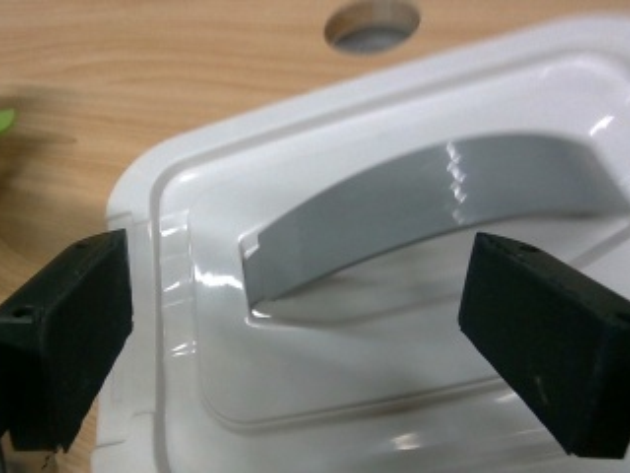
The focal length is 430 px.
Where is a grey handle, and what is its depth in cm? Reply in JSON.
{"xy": [481, 180], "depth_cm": 11.0}
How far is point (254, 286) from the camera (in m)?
0.150
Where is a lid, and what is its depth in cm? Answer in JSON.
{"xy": [302, 211], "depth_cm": 13.2}
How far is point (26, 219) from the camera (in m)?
0.218
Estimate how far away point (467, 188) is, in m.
0.110
